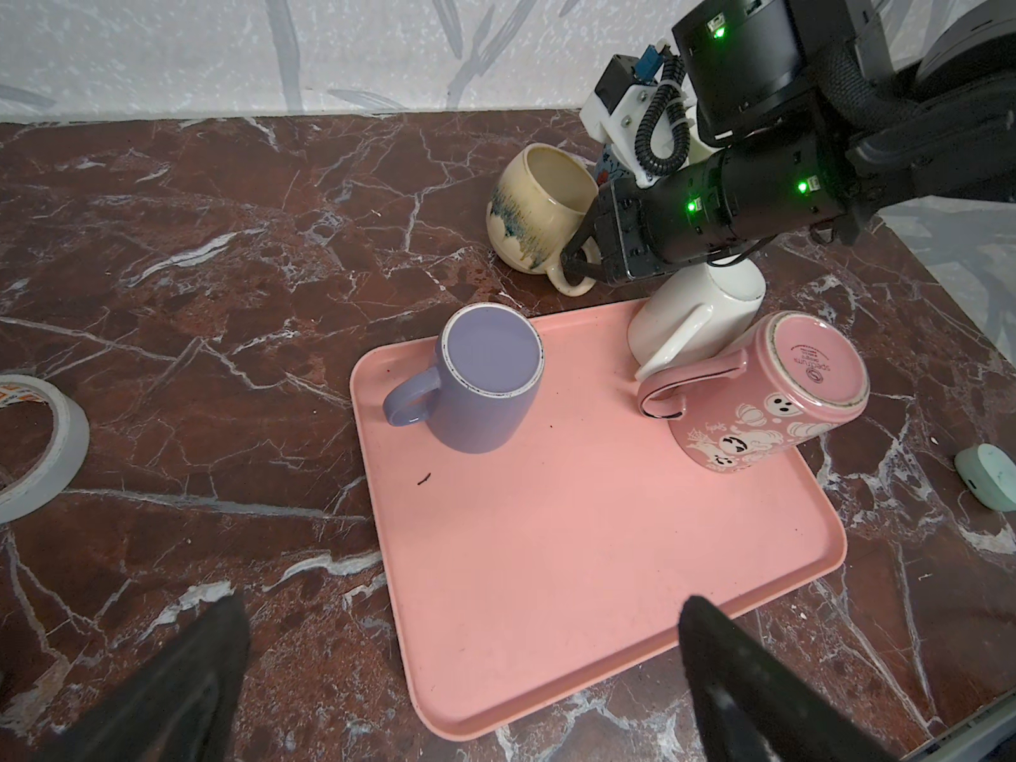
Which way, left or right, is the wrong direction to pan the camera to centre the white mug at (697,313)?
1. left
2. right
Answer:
1
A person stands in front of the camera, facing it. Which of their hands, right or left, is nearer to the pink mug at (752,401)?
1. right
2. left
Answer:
2
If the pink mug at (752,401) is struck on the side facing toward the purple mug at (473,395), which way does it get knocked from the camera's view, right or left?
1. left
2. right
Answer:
2
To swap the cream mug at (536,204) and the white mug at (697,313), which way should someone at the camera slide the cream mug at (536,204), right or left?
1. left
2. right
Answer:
2
